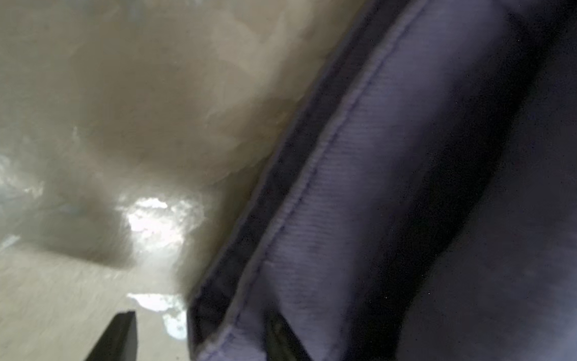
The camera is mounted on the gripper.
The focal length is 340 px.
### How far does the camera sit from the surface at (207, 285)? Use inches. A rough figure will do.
~4 inches.

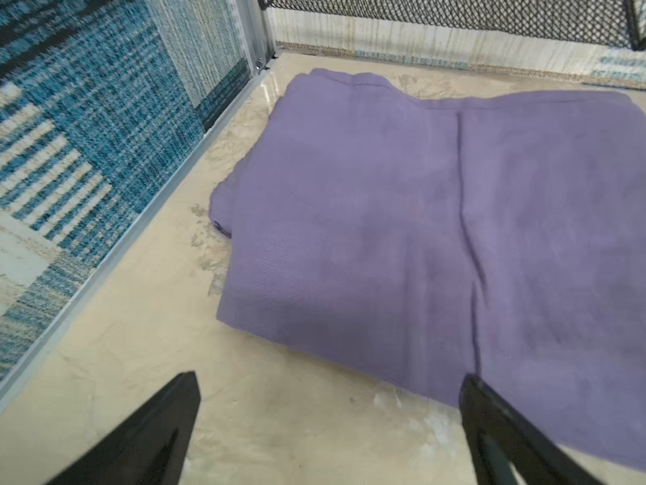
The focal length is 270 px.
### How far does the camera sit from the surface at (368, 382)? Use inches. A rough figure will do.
~7 inches.

